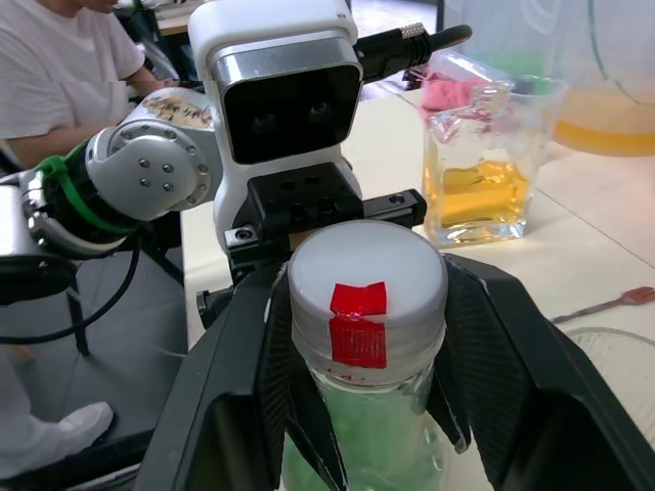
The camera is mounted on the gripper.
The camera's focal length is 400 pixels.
Please give distance of the cap located at (367, 298) from the spot at (343, 47). Tell me briefly.
Answer: About 6.7 centimetres apart.
